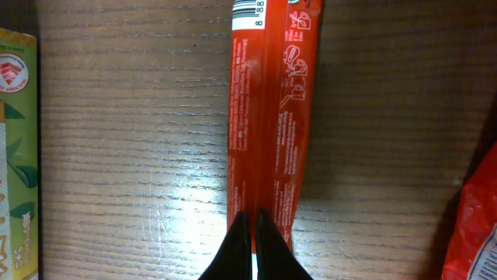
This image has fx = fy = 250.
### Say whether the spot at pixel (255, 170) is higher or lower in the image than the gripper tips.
higher

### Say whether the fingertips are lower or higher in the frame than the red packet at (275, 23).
lower

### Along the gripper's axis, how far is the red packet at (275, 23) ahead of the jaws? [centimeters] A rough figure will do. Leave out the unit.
2

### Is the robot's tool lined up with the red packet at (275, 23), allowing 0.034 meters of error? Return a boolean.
false

